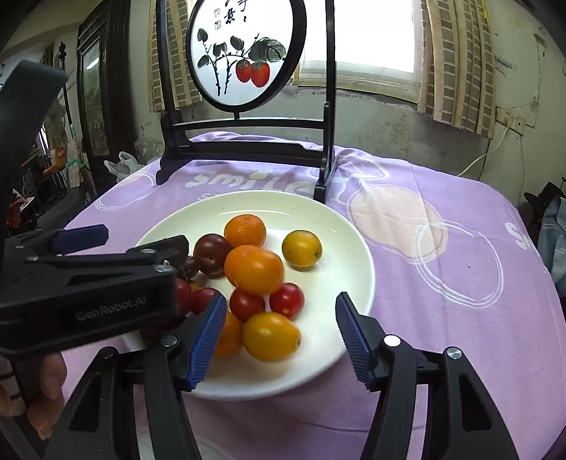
Of the two, the surface at x=160, y=162 and the blurred orange fruit at x=258, y=270, the one nearest the camera is the blurred orange fruit at x=258, y=270.
When the surface at x=371, y=294 and the surface at x=375, y=62 are compared by camera distance, the farther is the surface at x=375, y=62.
The surface at x=377, y=121 lies at roughly 0.820 m from the camera.
From where the picture was taken, the surface at x=215, y=215 is about 0.293 m away.
The z-distance from the camera to the surface at x=327, y=414 is 0.122 m.
The depth of the surface at x=427, y=205 is 0.303 m.
